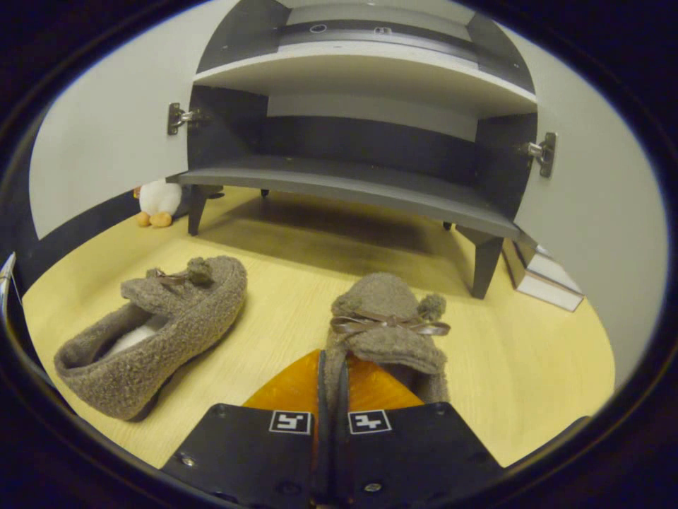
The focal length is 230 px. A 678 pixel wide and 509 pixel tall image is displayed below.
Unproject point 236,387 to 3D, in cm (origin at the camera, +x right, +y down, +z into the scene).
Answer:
(-7.9, 11.7, 13.5)

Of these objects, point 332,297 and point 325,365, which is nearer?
point 325,365

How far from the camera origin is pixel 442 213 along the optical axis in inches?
7.88

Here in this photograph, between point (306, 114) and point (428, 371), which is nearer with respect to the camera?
point (428, 371)

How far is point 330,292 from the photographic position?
251mm

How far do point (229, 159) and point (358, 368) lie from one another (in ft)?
1.412

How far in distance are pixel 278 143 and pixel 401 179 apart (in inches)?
12.64

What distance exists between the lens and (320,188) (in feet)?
0.716

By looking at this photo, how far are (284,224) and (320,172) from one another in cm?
14.7

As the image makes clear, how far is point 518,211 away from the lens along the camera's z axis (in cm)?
18.7

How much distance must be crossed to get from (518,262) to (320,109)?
20.19 inches

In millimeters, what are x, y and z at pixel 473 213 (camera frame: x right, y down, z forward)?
(141, -50, 204)

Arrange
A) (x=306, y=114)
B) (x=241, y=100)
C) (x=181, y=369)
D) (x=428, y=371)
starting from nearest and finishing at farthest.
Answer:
(x=428, y=371)
(x=181, y=369)
(x=241, y=100)
(x=306, y=114)

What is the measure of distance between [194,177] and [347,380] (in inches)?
12.30

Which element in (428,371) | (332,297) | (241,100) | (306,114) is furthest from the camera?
(306,114)

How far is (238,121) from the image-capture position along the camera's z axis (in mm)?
337

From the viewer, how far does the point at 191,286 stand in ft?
0.465

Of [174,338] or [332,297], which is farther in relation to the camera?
[332,297]

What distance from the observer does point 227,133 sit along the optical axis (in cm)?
32.6

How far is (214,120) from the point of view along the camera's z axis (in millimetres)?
276

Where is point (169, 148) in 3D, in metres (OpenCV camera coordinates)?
(-0.232, -0.170, 0.212)

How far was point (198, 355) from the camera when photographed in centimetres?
15.0

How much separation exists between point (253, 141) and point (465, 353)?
1.817 ft
